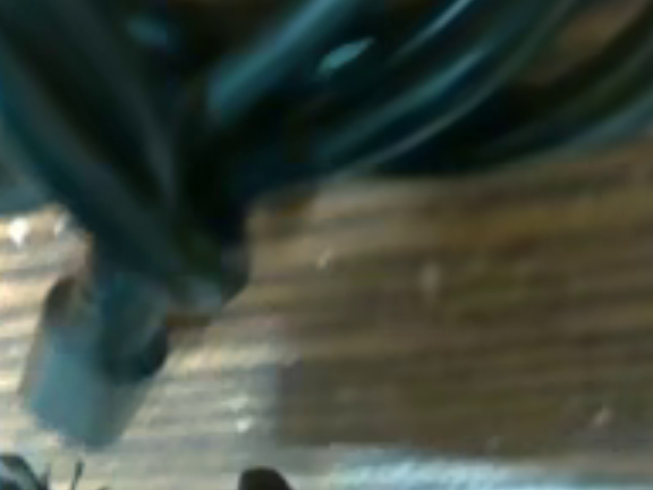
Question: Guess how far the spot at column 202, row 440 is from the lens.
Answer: 115 millimetres

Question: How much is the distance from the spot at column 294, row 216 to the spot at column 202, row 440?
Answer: 28 millimetres

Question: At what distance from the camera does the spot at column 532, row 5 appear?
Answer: 82 millimetres

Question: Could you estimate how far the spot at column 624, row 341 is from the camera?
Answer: 99 millimetres

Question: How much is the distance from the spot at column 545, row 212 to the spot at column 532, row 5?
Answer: 20 millimetres

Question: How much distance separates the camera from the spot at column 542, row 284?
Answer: 99 millimetres

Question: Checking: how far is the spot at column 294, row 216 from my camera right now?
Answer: 102 millimetres

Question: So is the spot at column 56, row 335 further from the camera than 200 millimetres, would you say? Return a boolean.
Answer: False

